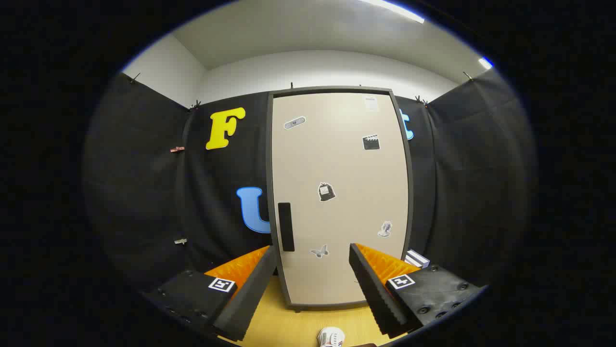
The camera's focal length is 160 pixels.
From the lens, the shut cabinet door at column 339, row 193 is about 14.8 inches away.
Relative to the camera, the surface at column 209, row 157 sits at a depth of 32.0 inches.
The distance from the camera to the surface at column 206, row 129 is 32.5 inches.
The distance from the shut cabinet door at column 339, row 193 to the surface at column 209, row 157 is 33.3 inches.
Looking through the camera, the surface at column 425, row 114 is about 33.7 inches away.
